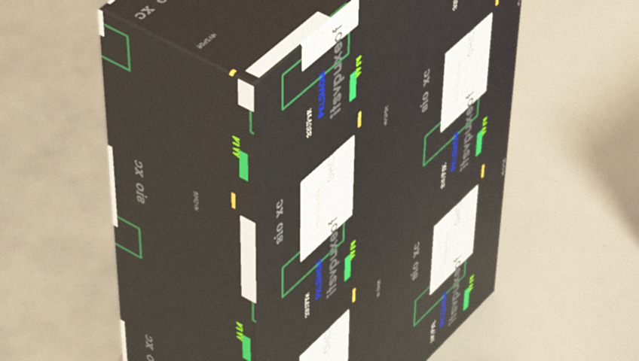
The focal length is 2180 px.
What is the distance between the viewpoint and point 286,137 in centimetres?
71.6

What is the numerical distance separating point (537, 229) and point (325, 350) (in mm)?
181

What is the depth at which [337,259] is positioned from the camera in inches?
31.06

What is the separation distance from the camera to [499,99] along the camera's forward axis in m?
0.85

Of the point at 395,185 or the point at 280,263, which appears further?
the point at 395,185

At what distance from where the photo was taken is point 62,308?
7.053ft

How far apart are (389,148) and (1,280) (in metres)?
1.44

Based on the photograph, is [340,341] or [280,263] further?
[340,341]

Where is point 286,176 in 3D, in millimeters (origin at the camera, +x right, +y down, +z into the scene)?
(-11, -1, 728)

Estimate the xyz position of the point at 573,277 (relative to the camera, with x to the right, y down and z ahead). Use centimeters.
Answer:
(10.9, 4.2, 94.0)

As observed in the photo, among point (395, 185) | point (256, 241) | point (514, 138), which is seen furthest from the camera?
point (514, 138)

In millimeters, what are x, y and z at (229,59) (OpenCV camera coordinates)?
(-29, -39, 692)

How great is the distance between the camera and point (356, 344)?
835mm

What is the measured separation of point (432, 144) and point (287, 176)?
101 millimetres

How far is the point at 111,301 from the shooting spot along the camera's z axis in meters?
2.16

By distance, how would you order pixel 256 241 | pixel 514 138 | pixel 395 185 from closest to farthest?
pixel 256 241
pixel 395 185
pixel 514 138

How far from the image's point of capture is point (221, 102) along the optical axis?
698mm

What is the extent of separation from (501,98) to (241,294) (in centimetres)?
15.6

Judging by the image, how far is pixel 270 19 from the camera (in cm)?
70.7

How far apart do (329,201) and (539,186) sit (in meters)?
0.24

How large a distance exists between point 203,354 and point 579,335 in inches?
7.76

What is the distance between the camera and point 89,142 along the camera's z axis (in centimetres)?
233.3

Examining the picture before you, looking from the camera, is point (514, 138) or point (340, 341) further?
point (514, 138)
